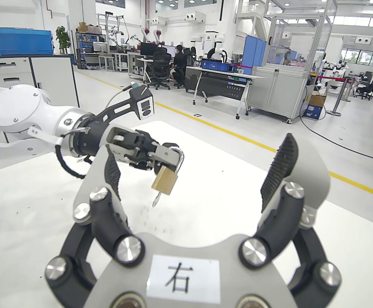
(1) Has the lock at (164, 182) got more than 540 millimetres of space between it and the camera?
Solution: No
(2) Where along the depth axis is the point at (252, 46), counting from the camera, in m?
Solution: Roughly 6.50 metres
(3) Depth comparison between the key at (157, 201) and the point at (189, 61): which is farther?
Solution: The point at (189, 61)
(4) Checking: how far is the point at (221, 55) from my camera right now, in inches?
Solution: Roughly 159 inches
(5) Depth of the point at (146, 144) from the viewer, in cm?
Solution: Roughly 25 centimetres
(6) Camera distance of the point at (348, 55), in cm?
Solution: Roughly 527 centimetres
